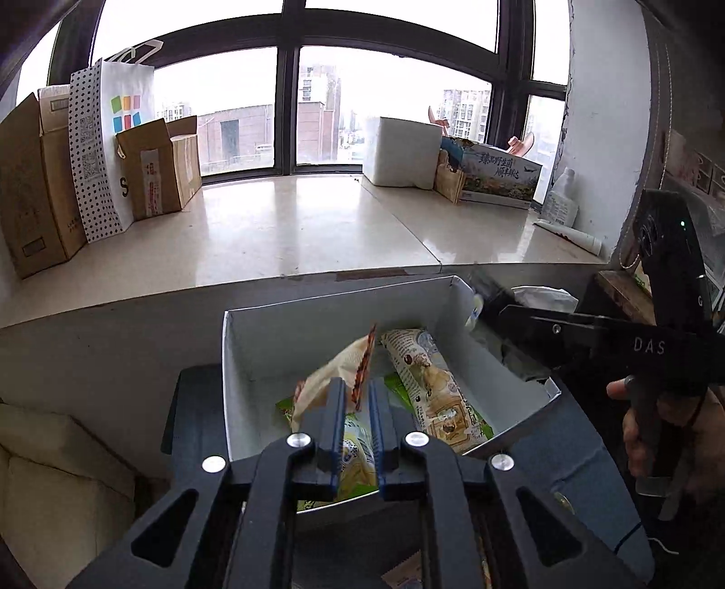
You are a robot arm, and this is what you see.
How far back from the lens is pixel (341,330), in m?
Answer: 0.335
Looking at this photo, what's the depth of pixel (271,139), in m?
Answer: 0.659
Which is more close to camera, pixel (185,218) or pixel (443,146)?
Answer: pixel (185,218)
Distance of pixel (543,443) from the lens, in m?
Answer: 0.286
